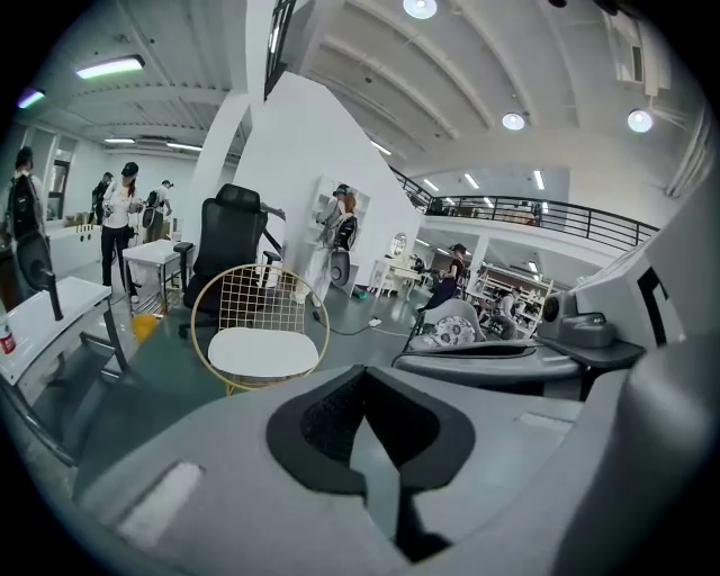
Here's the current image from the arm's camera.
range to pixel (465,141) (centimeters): 398
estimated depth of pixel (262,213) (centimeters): 121
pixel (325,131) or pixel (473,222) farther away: pixel (473,222)
